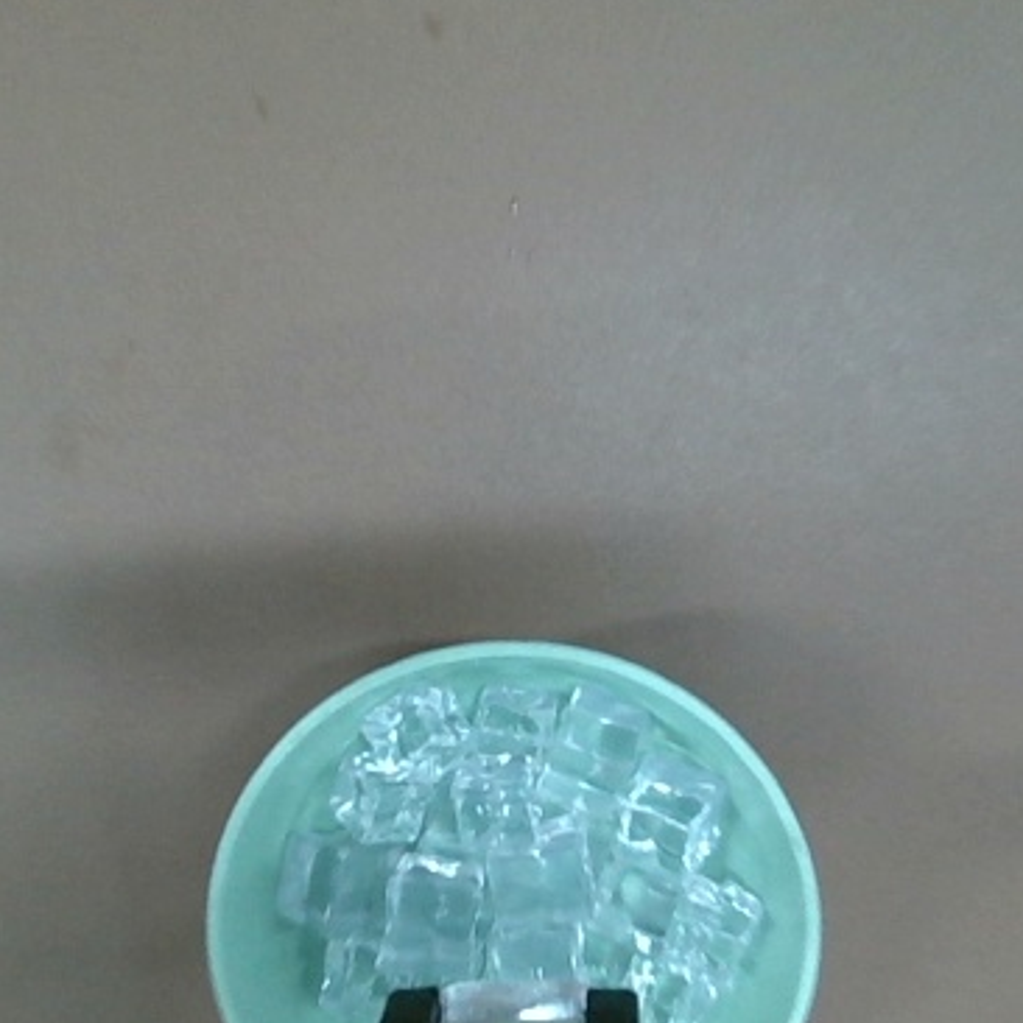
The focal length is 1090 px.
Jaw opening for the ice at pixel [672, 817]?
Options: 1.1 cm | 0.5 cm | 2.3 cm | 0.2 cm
2.3 cm
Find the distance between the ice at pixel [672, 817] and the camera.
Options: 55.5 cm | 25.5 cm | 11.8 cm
25.5 cm
